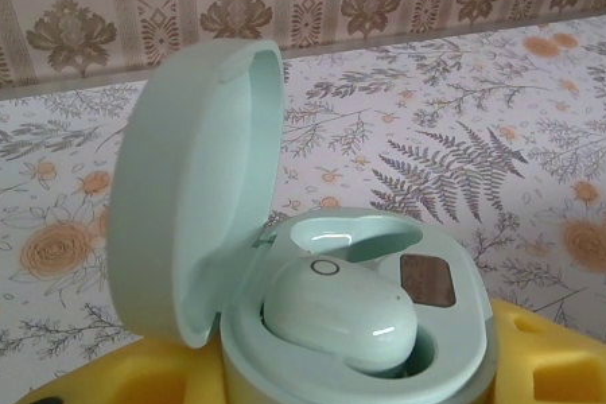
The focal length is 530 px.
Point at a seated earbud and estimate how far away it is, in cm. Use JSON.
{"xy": [329, 303], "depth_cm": 6.7}
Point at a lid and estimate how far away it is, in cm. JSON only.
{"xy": [190, 154], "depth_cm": 5.6}
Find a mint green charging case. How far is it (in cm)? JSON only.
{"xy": [197, 259], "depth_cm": 8.0}
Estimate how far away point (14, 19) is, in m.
0.416
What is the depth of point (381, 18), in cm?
56.7
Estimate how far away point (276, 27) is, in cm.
52.1
